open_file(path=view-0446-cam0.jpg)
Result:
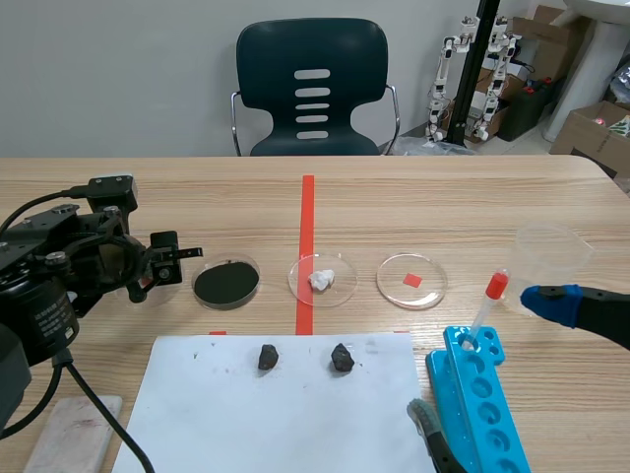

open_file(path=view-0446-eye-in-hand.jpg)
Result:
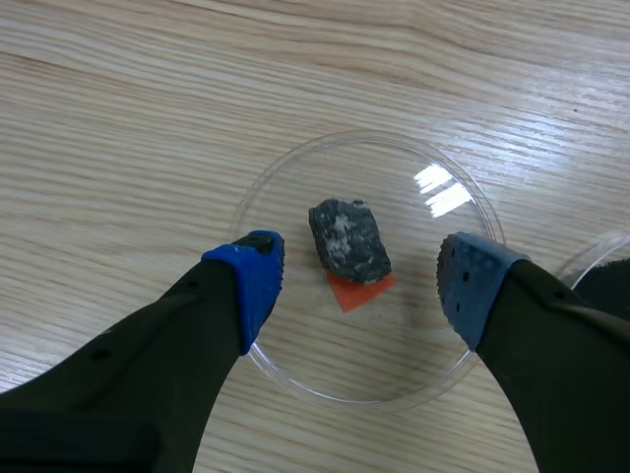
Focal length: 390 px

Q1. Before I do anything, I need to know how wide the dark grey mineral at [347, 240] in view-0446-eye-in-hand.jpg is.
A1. Around 2.0 centimetres.

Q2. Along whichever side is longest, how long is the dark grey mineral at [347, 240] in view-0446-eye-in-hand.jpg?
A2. Around 2.9 centimetres.

